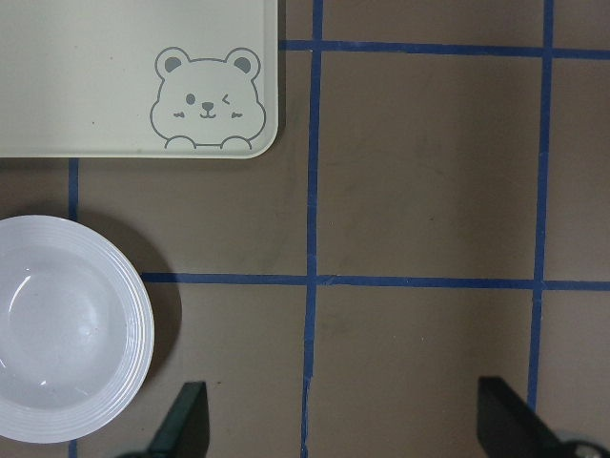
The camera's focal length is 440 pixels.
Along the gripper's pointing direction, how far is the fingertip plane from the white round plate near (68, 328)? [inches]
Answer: 11.0 in
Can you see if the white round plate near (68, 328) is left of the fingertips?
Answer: yep
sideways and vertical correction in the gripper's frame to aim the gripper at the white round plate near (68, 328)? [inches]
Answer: left: 10.0 in; down: 2.7 in
